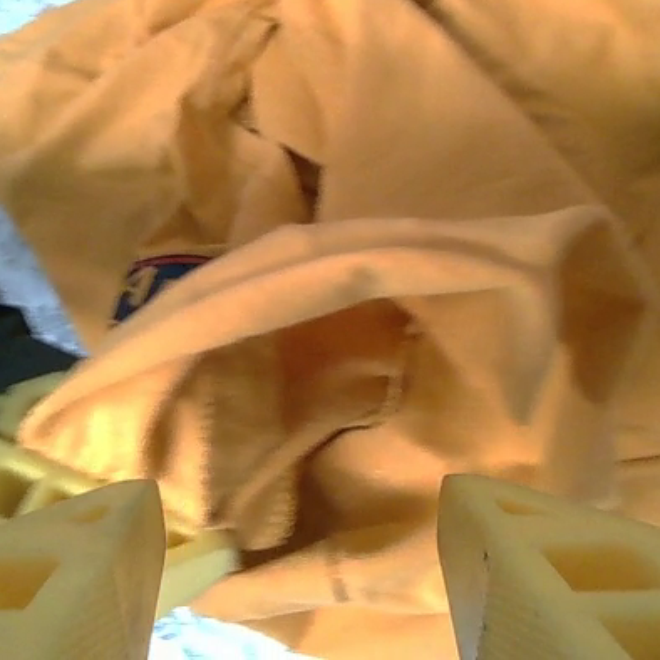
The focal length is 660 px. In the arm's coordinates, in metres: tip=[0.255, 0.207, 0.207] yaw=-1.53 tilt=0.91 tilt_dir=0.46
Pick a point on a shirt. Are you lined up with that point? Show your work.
Shirt: pixel (422, 292)
Going straight down, the gripper lands at: (522, 503)
Gap right in the picture: about 0.013 m (measured parallel to the ground, though from here the point appears left of the landing spot)
Gap up in the picture: about 0.036 m
Picture right, in the arm's axes = (cos(yaw), sin(yaw)) = (cos(-1.53), sin(-1.53)) = (0.041, -0.999)
Picture up, in the arm's axes = (-sin(yaw), cos(yaw)) = (0.999, 0.041)
Move = gap right * picture right + gap up * picture up = 0.013 * (0.041, -0.999) + 0.036 * (0.999, 0.041) = (0.036, -0.012) m
Target = tip + move = (0.255, 0.207) + (0.036, -0.012) = (0.291, 0.195) m
Length of the move = sqrt(0.036^2 + (-0.012)^2) = 0.038 m
Lined up (within 0.02 m)? 0.038 >= 0.02, so no
